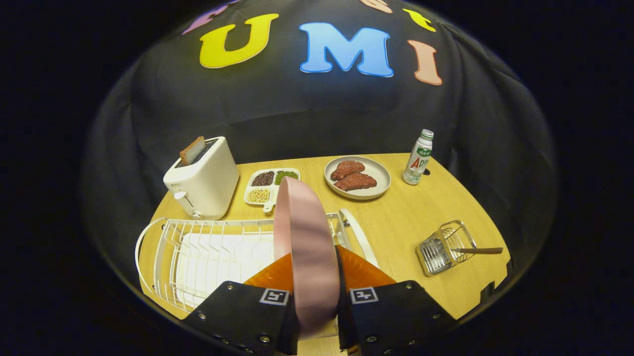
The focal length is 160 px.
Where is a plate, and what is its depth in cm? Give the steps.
Position in the image: (375, 171)
Edge pixels: (324, 177), (390, 177)
Size in the image = 390 - 324 = 66 px
Real size: about 20.4 cm
Distance = focal length * real size / size in the image = 160 * 20.4 / 66 = 49.5 cm
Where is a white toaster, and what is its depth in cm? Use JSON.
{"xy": [201, 182], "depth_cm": 27.0}
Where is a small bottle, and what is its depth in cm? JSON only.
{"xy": [421, 151], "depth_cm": 38.5}
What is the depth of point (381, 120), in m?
0.580
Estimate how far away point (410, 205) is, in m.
0.391
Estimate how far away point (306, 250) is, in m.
0.087
